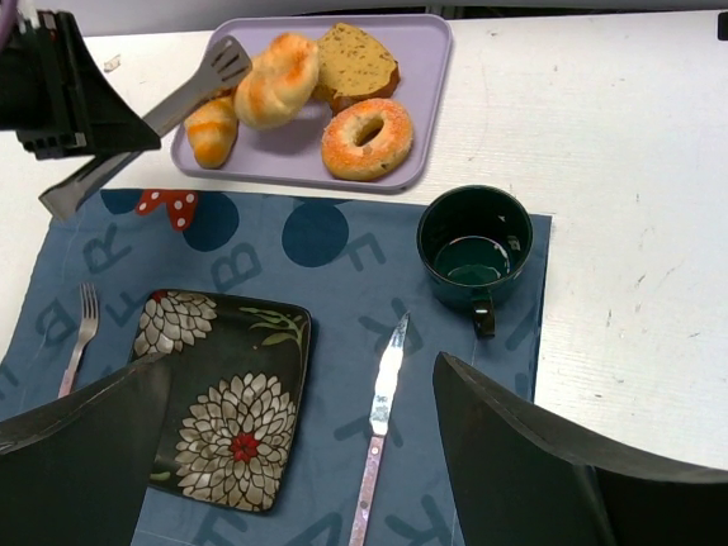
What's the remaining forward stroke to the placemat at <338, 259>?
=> roughly 11.0 inches
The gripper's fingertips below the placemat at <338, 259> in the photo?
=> yes
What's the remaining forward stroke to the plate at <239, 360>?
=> roughly 7.6 inches
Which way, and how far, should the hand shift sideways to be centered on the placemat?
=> right 0.8 inches
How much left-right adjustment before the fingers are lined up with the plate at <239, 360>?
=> left 3.1 inches
